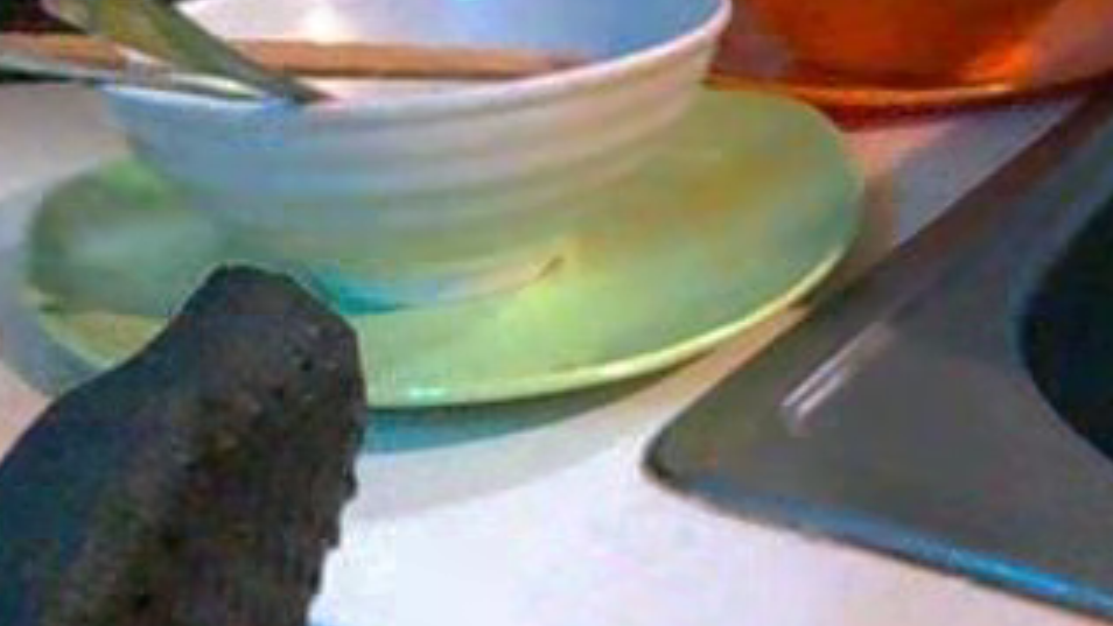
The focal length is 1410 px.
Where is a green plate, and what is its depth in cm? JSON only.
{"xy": [736, 222], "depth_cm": 37.1}
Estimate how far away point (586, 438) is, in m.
0.297
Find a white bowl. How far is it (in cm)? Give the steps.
Position in the image: (407, 190)
Endpoints: (144, 159), (687, 104)
Apparent size = sqrt((687 - 144)^2 + (159 - 104)^2) = 546 px
True size ≈ 12.3 cm
Distance from the camera = focal length * true size / apparent size = 1410 * 12.3 / 546 = 31.8 cm
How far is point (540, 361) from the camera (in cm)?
30.8
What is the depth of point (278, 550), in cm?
8.3
